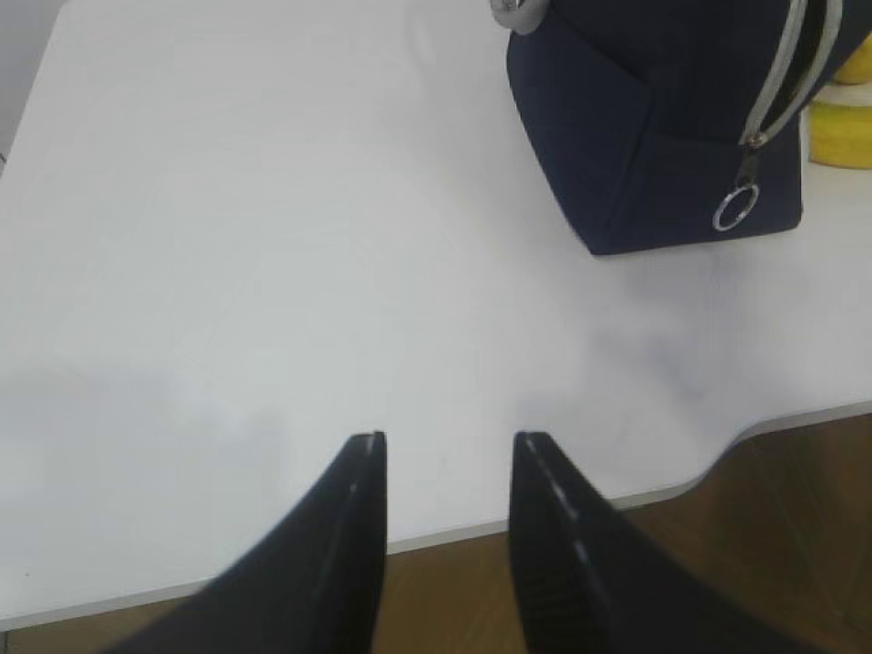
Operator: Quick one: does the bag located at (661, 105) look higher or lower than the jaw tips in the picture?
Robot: higher
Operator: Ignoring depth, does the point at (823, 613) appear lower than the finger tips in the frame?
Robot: yes
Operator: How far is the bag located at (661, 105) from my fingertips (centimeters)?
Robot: ~27.0 cm
